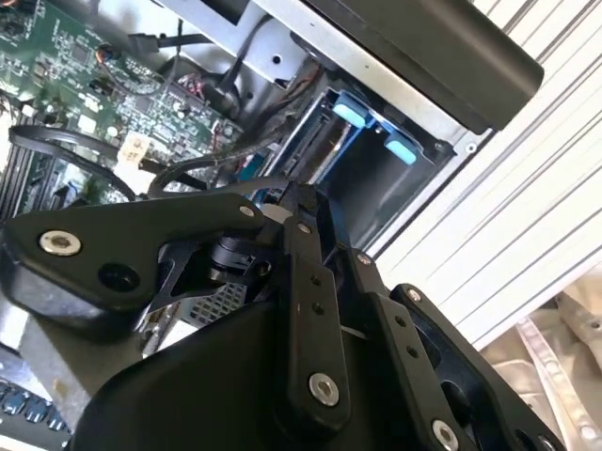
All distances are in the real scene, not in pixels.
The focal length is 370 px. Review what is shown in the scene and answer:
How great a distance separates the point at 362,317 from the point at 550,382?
1.996 feet

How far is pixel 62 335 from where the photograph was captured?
0.207 ft

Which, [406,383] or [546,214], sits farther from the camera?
[546,214]

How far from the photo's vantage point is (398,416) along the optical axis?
0.07 m

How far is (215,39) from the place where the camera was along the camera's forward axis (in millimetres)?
216

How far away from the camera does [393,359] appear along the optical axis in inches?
3.04

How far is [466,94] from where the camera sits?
6.19 inches

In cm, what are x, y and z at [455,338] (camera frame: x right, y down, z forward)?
(4.3, 3.2, 10.3)

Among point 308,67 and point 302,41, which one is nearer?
point 302,41

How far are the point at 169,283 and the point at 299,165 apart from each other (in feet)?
0.40

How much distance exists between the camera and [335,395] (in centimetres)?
6.4

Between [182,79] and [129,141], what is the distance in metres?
0.11

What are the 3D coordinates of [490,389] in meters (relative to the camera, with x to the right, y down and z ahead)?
(0.045, 0.039, 0.087)

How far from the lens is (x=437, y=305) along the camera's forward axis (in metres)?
0.43

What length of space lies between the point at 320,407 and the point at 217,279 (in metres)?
0.05

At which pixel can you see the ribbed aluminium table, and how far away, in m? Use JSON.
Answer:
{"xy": [508, 216], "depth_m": 0.373}

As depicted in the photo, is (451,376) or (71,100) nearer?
(451,376)

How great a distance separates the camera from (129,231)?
79 millimetres
